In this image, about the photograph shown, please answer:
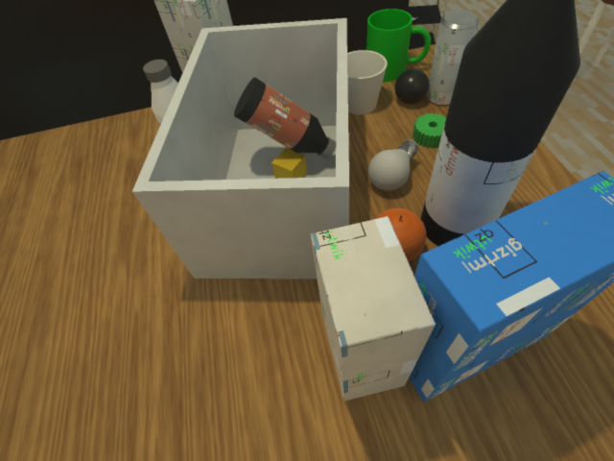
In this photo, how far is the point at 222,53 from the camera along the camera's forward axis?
533 mm

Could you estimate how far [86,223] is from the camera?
0.555 meters

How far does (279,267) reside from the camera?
0.446 meters

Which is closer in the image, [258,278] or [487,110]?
[487,110]

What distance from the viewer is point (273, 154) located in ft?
1.968

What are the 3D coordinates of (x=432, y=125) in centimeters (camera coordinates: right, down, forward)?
(19.7, -16.5, 58.4)

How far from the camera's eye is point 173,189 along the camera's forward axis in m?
0.341

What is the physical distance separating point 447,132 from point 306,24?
0.261 meters

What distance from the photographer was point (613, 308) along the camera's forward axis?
0.410 m

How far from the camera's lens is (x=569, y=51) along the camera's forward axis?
27.3cm

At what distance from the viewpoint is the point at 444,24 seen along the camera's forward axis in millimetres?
538

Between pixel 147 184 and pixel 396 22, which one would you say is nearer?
pixel 147 184

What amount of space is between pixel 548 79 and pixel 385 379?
0.280m

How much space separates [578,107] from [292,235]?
190.3 cm

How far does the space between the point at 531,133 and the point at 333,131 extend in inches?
13.61

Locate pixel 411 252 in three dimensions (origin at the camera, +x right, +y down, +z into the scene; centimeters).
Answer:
(12.0, 2.5, 42.8)

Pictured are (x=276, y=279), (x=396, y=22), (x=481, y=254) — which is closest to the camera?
(x=481, y=254)
